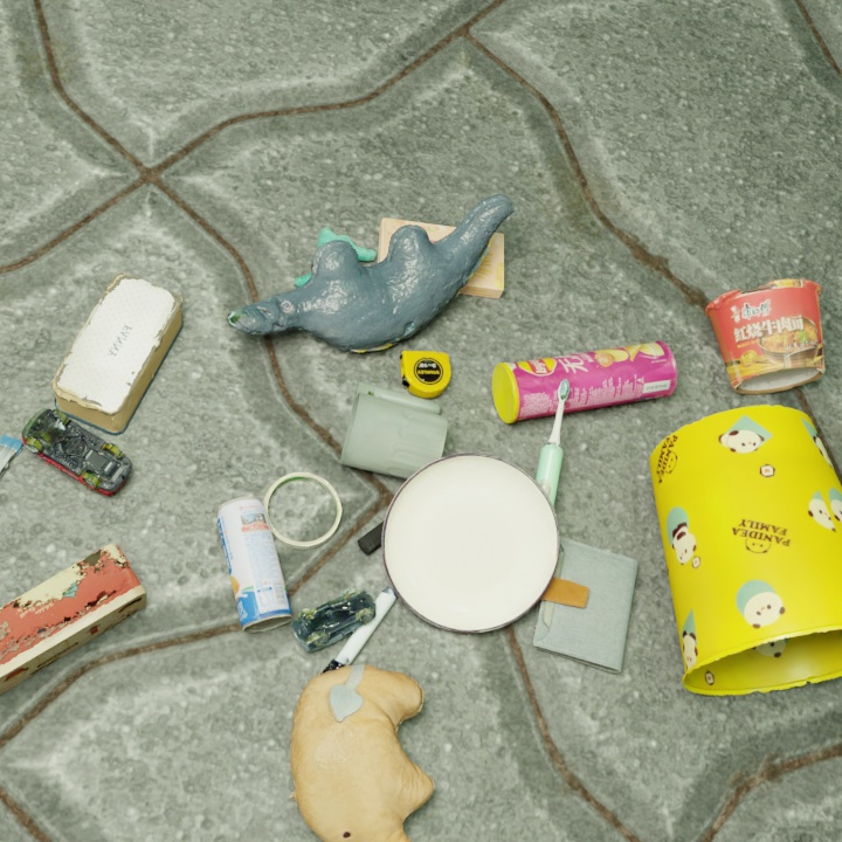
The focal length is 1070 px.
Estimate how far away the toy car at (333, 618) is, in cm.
112.0
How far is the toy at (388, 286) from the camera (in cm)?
123.8
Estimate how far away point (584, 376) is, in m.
1.236
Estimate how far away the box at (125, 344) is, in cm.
118.8
